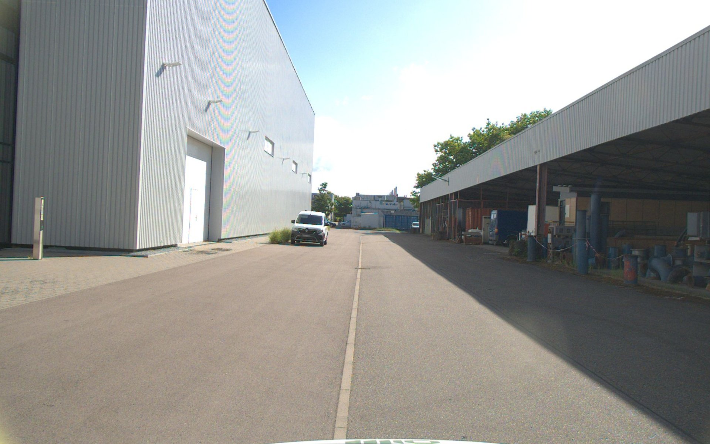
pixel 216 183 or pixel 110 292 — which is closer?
pixel 110 292

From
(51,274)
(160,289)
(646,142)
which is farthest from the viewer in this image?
(646,142)

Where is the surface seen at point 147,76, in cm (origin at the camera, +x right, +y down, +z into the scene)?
(-660, -417, 1844)

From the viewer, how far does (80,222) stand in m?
18.3

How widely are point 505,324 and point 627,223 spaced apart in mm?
19930

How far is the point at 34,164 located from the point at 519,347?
16508 millimetres

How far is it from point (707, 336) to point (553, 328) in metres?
2.03

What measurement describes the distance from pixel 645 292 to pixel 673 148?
14477 millimetres

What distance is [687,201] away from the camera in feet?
86.7

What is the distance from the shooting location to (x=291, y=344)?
284 inches

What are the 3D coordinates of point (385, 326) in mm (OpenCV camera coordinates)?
(363, 1515, 8738)

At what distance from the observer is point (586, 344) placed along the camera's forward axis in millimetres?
7594

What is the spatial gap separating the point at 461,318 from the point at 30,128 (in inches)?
598

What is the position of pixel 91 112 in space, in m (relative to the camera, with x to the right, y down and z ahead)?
(-8.23, -3.09, 18.26)

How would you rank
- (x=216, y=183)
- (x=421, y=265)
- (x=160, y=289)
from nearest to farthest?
(x=160, y=289), (x=421, y=265), (x=216, y=183)

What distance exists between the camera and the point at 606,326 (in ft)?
29.5

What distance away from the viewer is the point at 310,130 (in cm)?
7353

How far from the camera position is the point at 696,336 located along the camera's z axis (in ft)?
27.4

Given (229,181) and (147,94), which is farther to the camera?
(229,181)

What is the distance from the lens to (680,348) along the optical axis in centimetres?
749

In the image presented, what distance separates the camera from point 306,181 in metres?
71.6

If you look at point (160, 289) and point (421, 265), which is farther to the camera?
point (421, 265)

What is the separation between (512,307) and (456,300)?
44.6 inches
